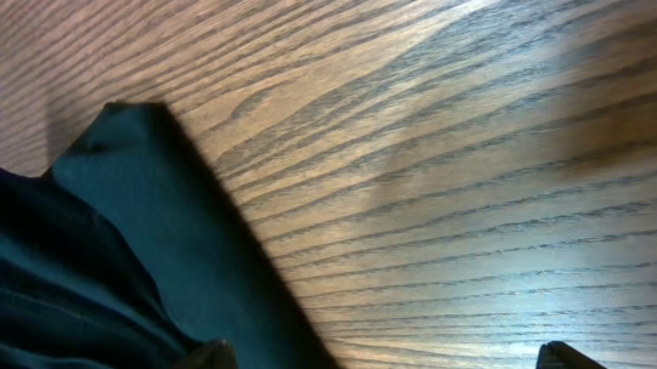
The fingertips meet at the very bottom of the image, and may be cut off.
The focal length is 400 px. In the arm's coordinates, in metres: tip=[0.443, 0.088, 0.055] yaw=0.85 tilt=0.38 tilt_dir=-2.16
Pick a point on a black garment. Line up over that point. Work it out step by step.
Black garment: pixel (139, 278)
Spot straight below the gripper: (447, 239)
Error right in the image ≈ -0.138 m
Error up in the image ≈ -0.036 m
Image right, in the arm's axes = (cos(yaw), sin(yaw)) = (cos(0.85), sin(0.85)) = (0.660, 0.751)
Image up, in the arm's axes = (-sin(yaw), cos(yaw)) = (-0.751, 0.660)
Move = error right × image right + error up × image up = -0.138 × (0.660, 0.751) + (-0.036) × (-0.751, 0.660) = (-0.064, -0.127) m
Target = tip + move = (0.443, 0.088) + (-0.064, -0.127) = (0.379, -0.039) m
Distance to move = √((-0.064)² + (-0.127)²) = 0.142 m
Lined up before moving (within 0.02 m)? 0.142 ≥ 0.02, so no
